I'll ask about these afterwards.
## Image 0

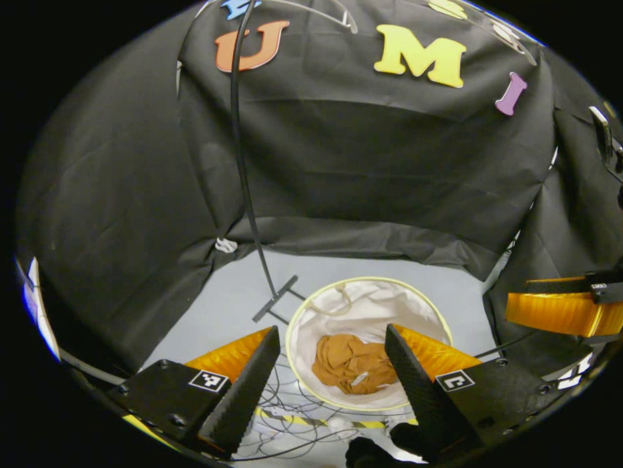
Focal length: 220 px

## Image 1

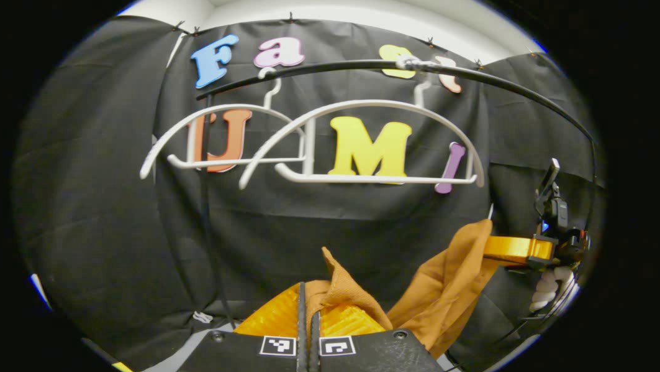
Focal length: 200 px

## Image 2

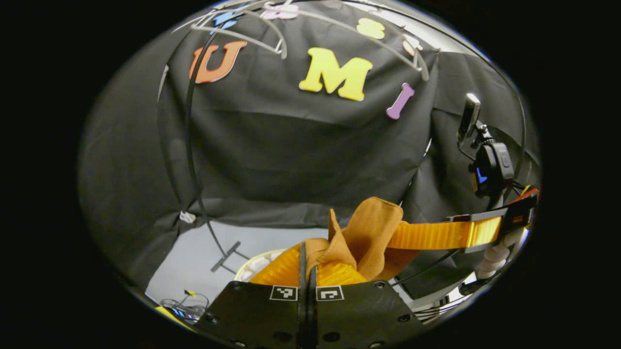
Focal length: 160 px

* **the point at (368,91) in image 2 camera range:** 25.1 inches
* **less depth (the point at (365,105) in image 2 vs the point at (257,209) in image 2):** The point at (365,105) in image 2
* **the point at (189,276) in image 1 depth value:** 27.3 inches
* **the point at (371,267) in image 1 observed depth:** 31.9 inches
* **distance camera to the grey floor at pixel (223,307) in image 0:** 35.8 inches
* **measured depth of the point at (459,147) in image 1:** 29.6 inches
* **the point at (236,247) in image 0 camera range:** 43.8 inches
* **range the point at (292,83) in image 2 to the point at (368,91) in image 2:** 14.7 inches
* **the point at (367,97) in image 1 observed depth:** 28.5 inches
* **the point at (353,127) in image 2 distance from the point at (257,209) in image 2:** 30.4 inches
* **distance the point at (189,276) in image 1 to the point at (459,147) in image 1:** 56.6 inches
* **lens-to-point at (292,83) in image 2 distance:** 22.1 inches
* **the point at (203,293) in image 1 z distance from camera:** 28.6 inches
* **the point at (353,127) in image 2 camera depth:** 28.4 inches
